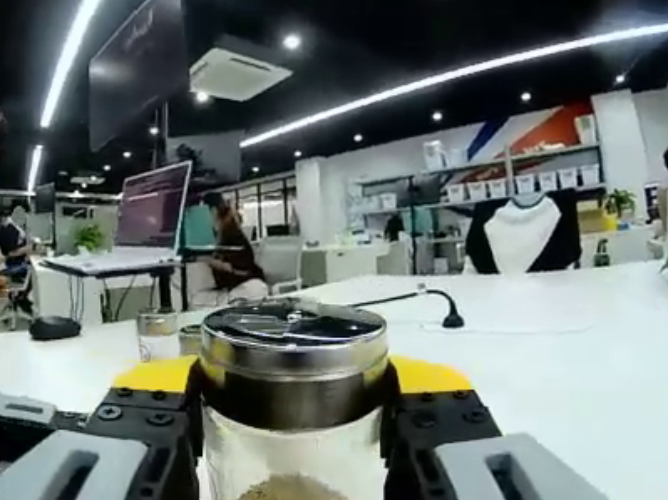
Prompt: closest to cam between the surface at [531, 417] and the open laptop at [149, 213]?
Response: The surface at [531, 417].

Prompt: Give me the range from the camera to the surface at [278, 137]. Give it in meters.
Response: 5.54 m.

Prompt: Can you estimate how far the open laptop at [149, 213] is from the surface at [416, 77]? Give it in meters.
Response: 4.08 m.

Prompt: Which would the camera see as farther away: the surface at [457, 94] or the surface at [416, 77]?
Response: The surface at [457, 94].

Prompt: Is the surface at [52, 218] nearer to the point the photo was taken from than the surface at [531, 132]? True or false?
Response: True.

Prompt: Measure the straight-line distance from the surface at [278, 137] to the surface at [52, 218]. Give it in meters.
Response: 3.70 m.

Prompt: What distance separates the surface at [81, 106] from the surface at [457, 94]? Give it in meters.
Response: 5.33 m.

